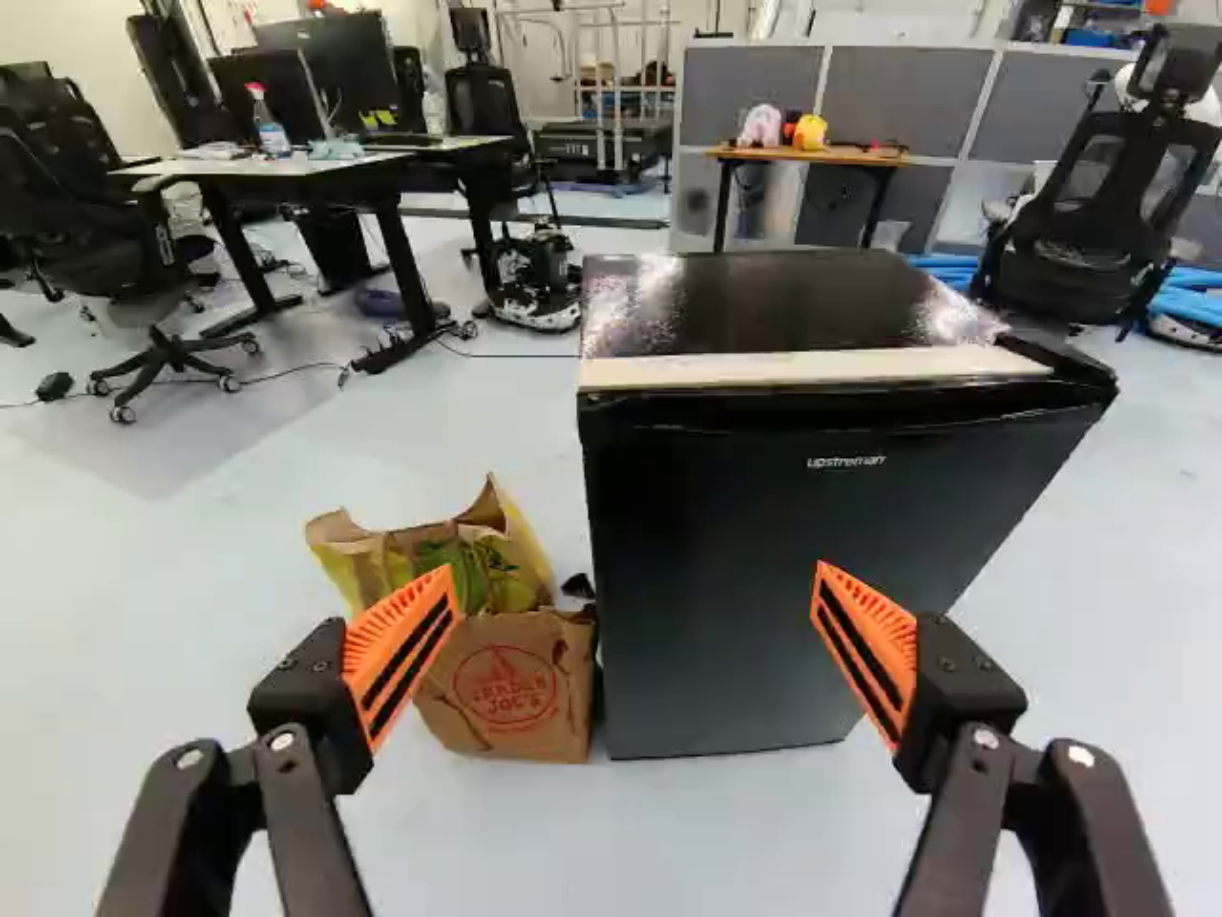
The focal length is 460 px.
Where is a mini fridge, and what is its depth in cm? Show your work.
Location: (762, 554)
Edges: (589, 510), (1041, 491)
Size in pixels = sqrt((1041 - 589)^2 + (510 - 491)^2) = 452 px
True size: about 43.8 cm
Distance from the camera = focal length * true size / size in pixels = 460 * 43.8 / 452 = 44.6 cm
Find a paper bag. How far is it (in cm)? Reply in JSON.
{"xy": [510, 698], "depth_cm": 79.6}
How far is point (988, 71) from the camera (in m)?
2.129
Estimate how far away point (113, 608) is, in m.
1.121
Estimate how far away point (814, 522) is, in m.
0.441
